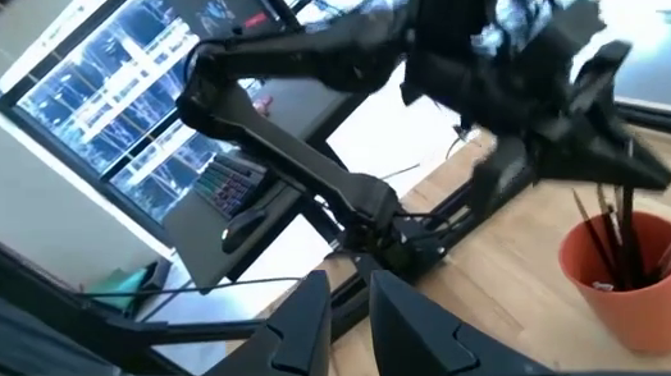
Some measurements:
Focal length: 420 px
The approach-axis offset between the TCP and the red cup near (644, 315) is 17.8 cm.
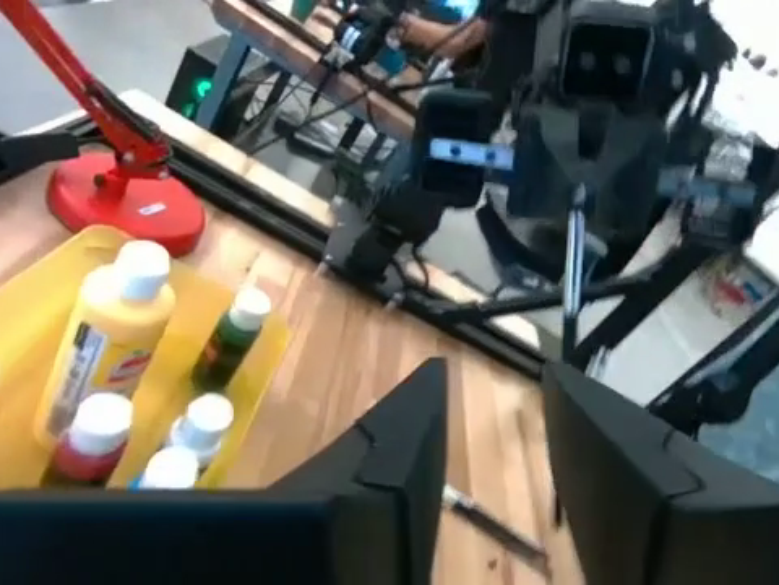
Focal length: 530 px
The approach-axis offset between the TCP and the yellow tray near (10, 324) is 24.5 cm.
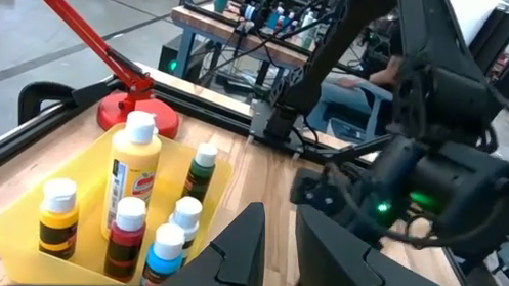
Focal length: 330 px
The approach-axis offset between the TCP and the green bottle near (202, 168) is 32.7 cm.
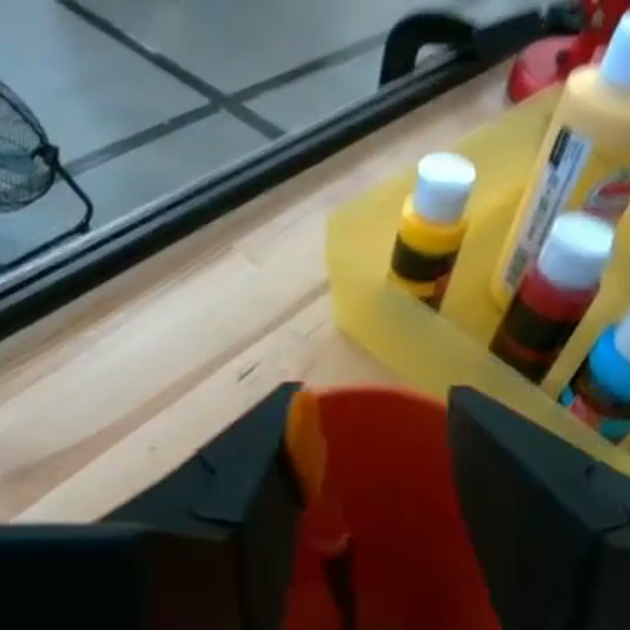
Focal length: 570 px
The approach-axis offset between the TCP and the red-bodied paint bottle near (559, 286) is 13.9 cm.
